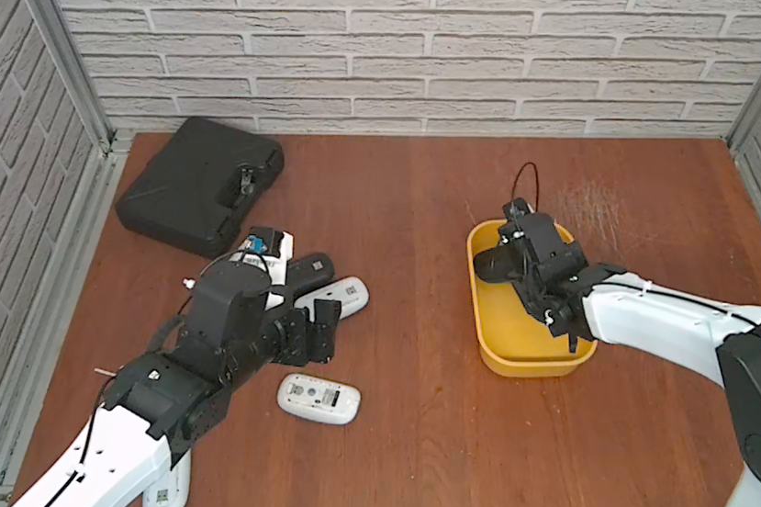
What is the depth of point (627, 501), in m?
0.840
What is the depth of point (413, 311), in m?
1.003
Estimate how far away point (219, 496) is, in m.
0.838
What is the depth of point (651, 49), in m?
1.120
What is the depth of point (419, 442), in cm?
88.0
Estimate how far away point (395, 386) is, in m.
0.927
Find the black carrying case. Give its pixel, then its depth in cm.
(193, 194), 107.0 cm
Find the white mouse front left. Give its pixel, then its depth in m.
(168, 496), 0.813 m
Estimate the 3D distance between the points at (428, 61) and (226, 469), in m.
0.712
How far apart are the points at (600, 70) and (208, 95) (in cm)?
69.7
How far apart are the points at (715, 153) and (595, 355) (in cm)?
55.9
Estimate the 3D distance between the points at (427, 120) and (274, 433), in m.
0.626
